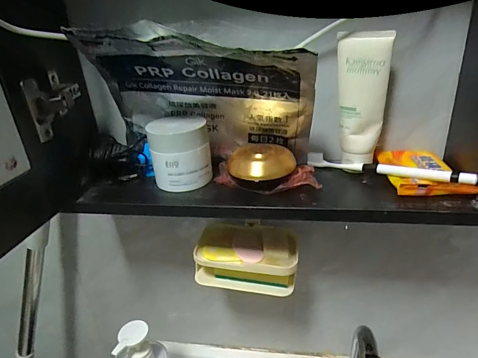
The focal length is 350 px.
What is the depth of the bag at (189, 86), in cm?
39.5
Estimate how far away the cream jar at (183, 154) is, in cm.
42.4
